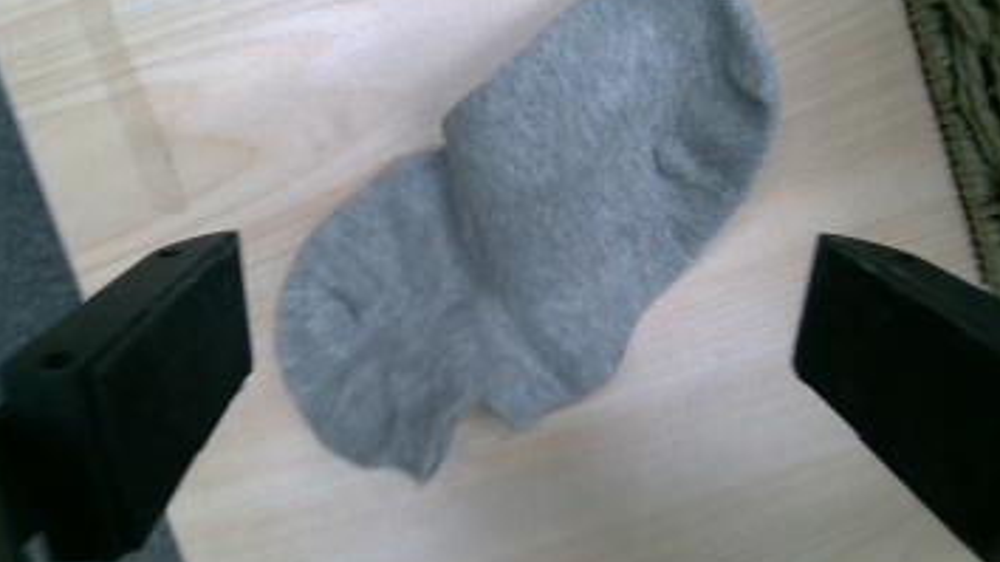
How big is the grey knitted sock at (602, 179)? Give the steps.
Real span ≈ 15.3 cm
Endpoints: (317, 431), (762, 39)
Span in the image = √((762 − 317)² + (431 − 39)²) = 593 px
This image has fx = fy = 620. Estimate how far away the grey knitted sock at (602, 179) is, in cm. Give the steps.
Distance from the camera = focal length × real span / span in the image = 620 × 15.3 / 593 = 16.0 cm
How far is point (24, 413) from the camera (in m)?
0.06
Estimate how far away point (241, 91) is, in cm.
16.4
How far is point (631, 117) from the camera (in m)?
0.16
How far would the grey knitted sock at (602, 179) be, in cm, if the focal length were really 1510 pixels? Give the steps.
Distance from the camera = focal length × real span / span in the image = 1510 × 15.3 / 593 = 39.0 cm
